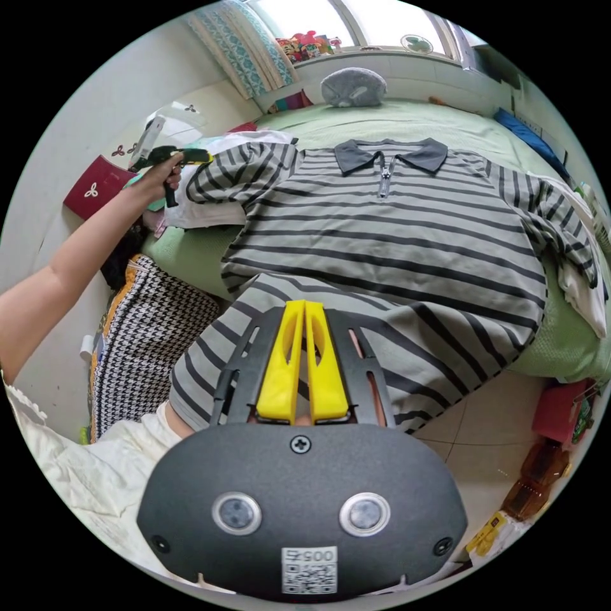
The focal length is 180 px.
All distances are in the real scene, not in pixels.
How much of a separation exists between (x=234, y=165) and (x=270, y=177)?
0.332ft

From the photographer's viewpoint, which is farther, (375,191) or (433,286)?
(375,191)

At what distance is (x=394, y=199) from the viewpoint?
0.866 feet

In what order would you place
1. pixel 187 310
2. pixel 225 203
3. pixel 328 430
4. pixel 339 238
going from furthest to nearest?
pixel 187 310 → pixel 225 203 → pixel 339 238 → pixel 328 430

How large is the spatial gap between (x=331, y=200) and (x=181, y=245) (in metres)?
0.520

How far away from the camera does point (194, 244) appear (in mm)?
472

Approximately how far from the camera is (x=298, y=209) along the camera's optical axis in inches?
13.37

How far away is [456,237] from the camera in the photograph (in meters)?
0.198

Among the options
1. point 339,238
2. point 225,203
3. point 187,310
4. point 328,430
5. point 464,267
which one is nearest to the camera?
point 328,430

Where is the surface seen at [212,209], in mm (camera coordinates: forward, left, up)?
(350, 224, 236)

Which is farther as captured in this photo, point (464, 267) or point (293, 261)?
point (293, 261)

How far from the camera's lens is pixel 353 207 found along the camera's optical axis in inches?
11.39

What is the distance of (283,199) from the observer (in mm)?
363

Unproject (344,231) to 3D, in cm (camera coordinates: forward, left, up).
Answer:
(27.5, -6.2, 12.6)

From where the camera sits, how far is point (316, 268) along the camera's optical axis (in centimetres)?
28.5

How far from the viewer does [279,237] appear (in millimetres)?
333

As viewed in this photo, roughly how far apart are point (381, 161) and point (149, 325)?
1017 mm

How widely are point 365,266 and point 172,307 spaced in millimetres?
825

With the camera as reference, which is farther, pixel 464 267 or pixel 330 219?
pixel 330 219

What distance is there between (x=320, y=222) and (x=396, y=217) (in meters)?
0.134

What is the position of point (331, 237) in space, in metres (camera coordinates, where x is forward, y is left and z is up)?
(0.283, -0.040, 0.118)

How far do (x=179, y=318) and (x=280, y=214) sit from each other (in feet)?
2.301

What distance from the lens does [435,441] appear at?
0.458 meters
